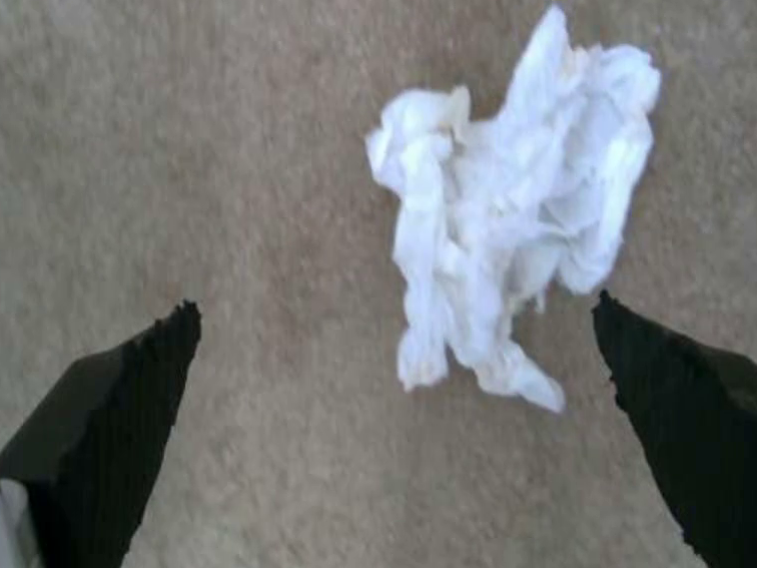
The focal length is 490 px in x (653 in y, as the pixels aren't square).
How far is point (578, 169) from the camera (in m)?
0.14
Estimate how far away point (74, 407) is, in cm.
8.1
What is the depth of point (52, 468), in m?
0.07
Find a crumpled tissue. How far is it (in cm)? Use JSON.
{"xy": [510, 210], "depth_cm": 14.7}
